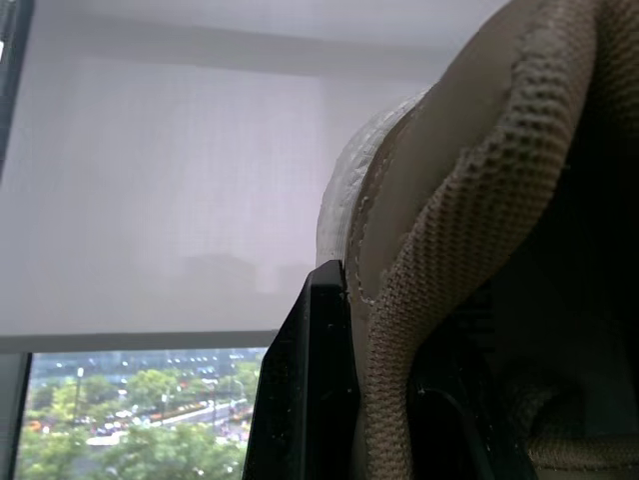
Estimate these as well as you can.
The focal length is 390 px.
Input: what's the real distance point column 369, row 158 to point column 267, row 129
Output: approx. 28.6 inches
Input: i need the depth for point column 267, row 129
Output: approx. 30.9 inches
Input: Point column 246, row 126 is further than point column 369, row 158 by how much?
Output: approx. 26.7 inches
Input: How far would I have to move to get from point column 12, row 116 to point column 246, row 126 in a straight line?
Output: approx. 16.0 inches
